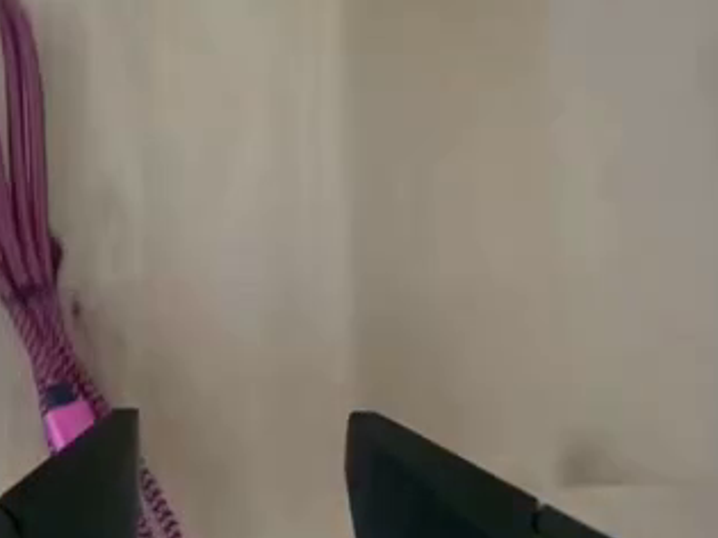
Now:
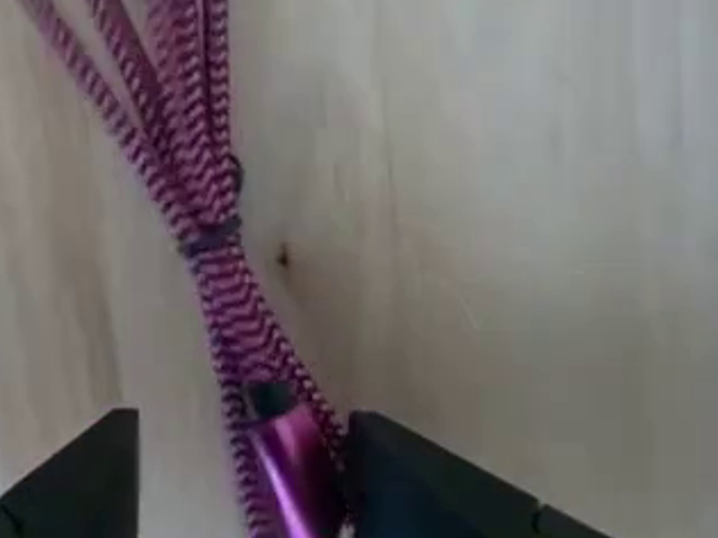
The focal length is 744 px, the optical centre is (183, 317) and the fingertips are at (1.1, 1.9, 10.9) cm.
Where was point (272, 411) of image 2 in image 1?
[58, 406]
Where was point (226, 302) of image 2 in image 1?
[37, 336]
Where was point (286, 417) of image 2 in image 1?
[67, 407]
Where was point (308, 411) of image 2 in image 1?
[87, 405]
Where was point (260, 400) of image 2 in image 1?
[51, 398]
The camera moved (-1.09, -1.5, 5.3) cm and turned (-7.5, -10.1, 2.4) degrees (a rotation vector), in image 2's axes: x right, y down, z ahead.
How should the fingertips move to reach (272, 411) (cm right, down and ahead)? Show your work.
Match in image 1: (58, 406)
Lens distortion: small
With the camera's turn undone = (58, 406) rotated by (7.5, 10.1, -2.4) degrees = (193, 310)
Disparity in y = 310 - 411 = -101 px
Pixels from centre = 310 - 317 = -7 px
Depth = (focal length * move down - pixels from centre * move ahead) / disparity = (744 * (-1.5) - (-7) * 5.3) / (-101) = (-1116 - (-37.1)) / (-101) = -1078.9 / (-101) = 10.7 cm
Right of the camera = (x - centre x) * depth / focal length = (272 - 183) * 10.7 / 744 = 1.3 cm
Down from the camera = (y - centre y) * depth / focal length = (411 - 317) * 10.7 / 744 = 1.4 cm
Offset = (right, down, depth) - fingertips = (1.3, 1.4, 10.7) - (1.1, 1.9, 10.9) = (0.2, -0.5, -0.2) cm
Would the fingertips close on that exact spot? yes
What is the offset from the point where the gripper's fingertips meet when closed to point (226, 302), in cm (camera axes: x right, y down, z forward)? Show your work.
Match in image 1: (37, 336)
Lens distortion: small
With the camera's turn undone = (37, 336) rotated by (7.5, 10.1, -2.4) degrees = (169, 242)
Disparity in y = 242 - 302 = -60 px
Pixels from centre = 242 - 317 = -75 px
Depth = (focal length * move down - pixels from centre * move ahead) / disparity = (744 * (-1.5) - (-75) * 5.3) / (-60) = (-1116 - (-397.5)) / (-60) = -718.5 / (-60) = 12.0 cm
Right of the camera = (x - centre x) * depth / focal length = (226 - 183) * 12.0 / 744 = 0.7 cm
Down from the camera = (y - centre y) * depth / focal length = (302 - 317) * 12.0 / 744 = -0.2 cm
Offset = (right, down, depth) - fingertips = (0.7, -0.2, 12.0) - (1.1, 1.9, 10.9) = (-0.4, -2.1, 1.1) cm
Would the fingertips close on that exact spot? no
